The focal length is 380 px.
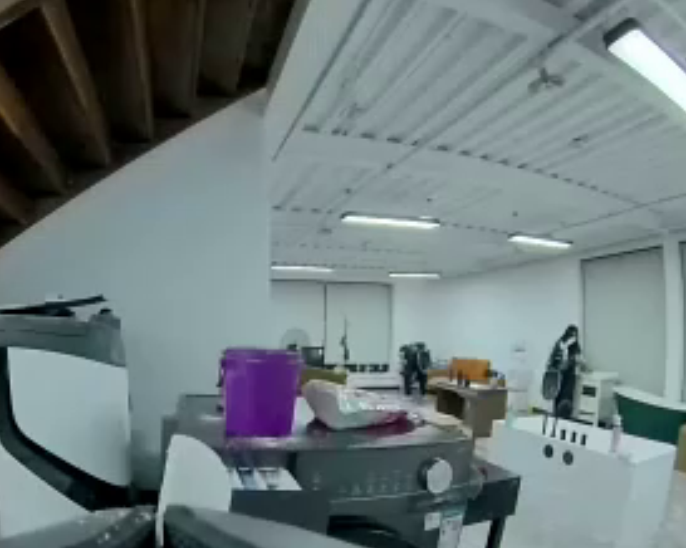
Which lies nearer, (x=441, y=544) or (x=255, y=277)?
(x=441, y=544)

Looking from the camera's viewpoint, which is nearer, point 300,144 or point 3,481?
point 3,481

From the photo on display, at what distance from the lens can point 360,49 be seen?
7.093 ft

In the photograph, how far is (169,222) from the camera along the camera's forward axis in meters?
1.910

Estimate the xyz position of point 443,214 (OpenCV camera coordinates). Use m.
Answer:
(1.185, -0.685, 4.832)

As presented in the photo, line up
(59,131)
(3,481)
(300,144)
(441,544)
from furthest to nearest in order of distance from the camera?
(300,144) → (59,131) → (441,544) → (3,481)

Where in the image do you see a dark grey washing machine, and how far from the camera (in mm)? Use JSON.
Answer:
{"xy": [368, 483], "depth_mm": 670}

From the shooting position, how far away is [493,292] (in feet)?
19.795

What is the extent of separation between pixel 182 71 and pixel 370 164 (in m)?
2.050

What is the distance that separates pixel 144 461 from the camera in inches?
67.27

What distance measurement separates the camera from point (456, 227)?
500.0 centimetres

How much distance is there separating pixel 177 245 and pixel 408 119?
6.538 feet

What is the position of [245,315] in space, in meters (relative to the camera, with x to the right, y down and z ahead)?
(-0.530, 0.227, 2.091)

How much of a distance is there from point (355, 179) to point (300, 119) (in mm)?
1560

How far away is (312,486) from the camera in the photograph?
2.049 ft

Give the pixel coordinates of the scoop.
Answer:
(184, 478)

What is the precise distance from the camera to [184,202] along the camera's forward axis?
6.437 ft

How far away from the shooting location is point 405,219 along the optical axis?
4535mm

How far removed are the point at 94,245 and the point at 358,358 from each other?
15.159ft

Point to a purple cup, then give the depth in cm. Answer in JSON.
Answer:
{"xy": [260, 393], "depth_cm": 68.5}
